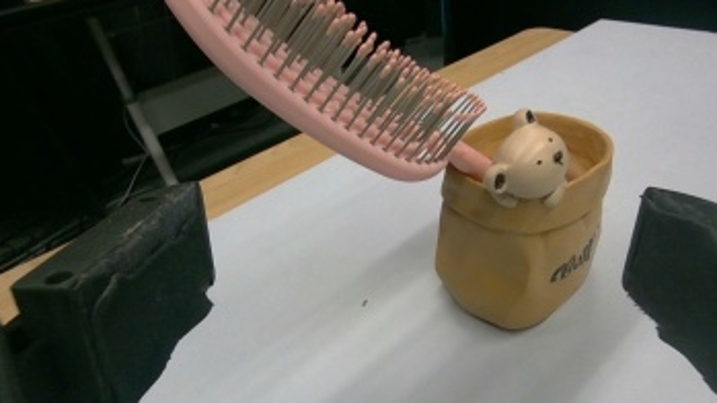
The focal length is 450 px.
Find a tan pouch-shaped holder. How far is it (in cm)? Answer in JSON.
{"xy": [514, 253], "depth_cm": 18.9}
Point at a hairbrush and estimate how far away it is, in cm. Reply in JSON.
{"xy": [278, 33], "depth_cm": 11.5}
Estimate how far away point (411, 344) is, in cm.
22.0
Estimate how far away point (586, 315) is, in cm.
22.1
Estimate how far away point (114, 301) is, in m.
0.065
